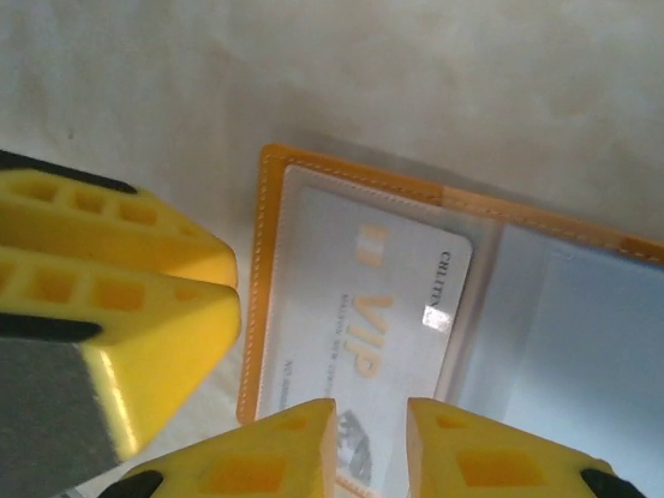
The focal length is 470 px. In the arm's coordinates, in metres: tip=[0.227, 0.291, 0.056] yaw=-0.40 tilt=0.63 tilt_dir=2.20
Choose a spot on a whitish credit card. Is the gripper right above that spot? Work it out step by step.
Whitish credit card: pixel (375, 293)
Spot straight below the gripper: (443, 361)
Error right in the image ≈ -0.021 m
Error up in the image ≈ 0.015 m
Image right, in the arm's axes = (cos(yaw), sin(yaw)) = (cos(-0.40), sin(-0.40)) = (0.921, -0.389)
Image up, in the arm's axes = (-sin(yaw), cos(yaw)) = (0.389, 0.921)
Move = error right × image right + error up × image up = -0.021 × (0.921, -0.389) + 0.015 × (0.389, 0.921) = (-0.014, 0.022) m
Goal = tip + move = (0.227, 0.291) + (-0.014, 0.022) = (0.213, 0.313) m
Distance to move = √((-0.014)² + 0.022²) = 0.026 m
Lined up (within 0.02 m)? 0.026 ≥ 0.02, so no
